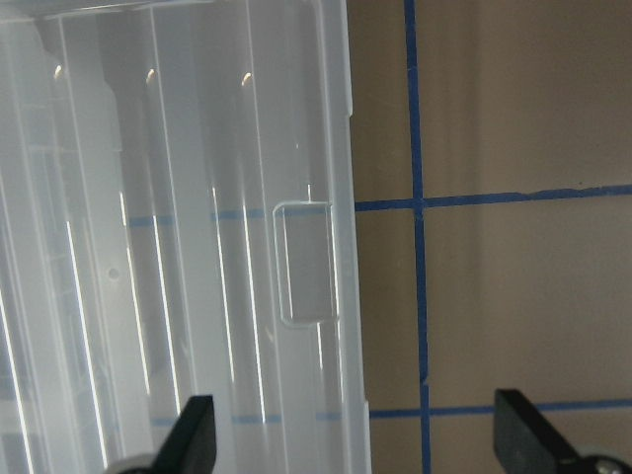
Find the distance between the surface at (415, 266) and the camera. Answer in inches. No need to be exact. Close to 19 inches.
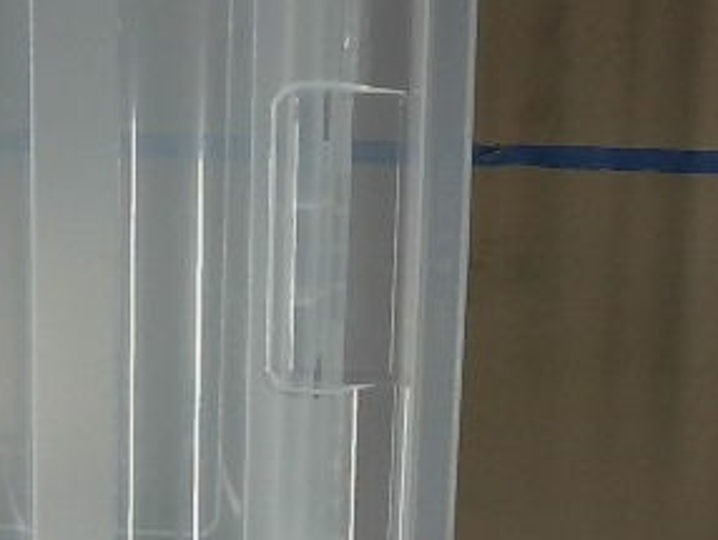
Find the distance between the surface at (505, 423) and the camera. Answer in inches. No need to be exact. Close to 20 inches.
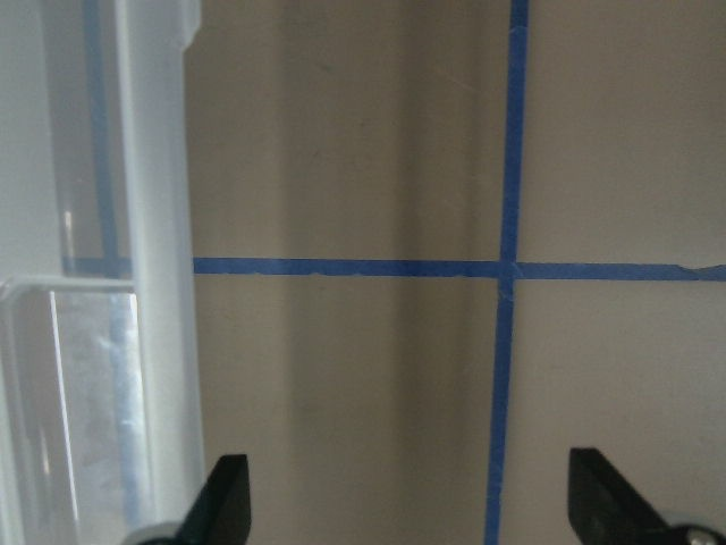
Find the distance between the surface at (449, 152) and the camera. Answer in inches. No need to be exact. Close to 12 inches.
